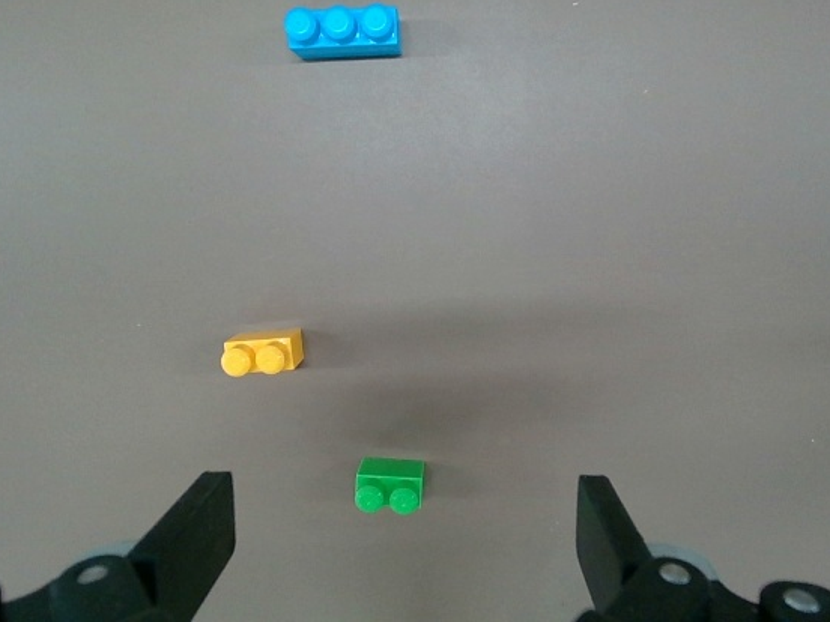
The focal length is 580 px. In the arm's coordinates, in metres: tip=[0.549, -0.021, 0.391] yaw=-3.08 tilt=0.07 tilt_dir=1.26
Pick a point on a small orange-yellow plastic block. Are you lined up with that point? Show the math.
Small orange-yellow plastic block: at (268, 352)
Going straight down, the gripper lands at: (445, 268)
Gap right in the picture ~ -0.156 m
Gap up in the picture ~ -0.063 m
Picture right, in the arm's axes = (cos(yaw), sin(yaw)) = (cos(-3.08), sin(-3.08)) = (-0.998, -0.062)
Picture up, in the arm's axes = (-sin(yaw), cos(yaw)) = (0.062, -0.998)
Move = gap right * picture right + gap up * picture up = -0.156 * (-0.998, -0.062) + (-0.063) * (0.062, -0.998) = (0.152, 0.073) m
New position = tip + move = (0.549, -0.021) + (0.152, 0.073) = (0.701, 0.052) m
Distance to move = sqrt(0.152**2 + 0.073**2) = 0.169 m
Lined up (within 0.02 m)? 0.169 >= 0.02, so no
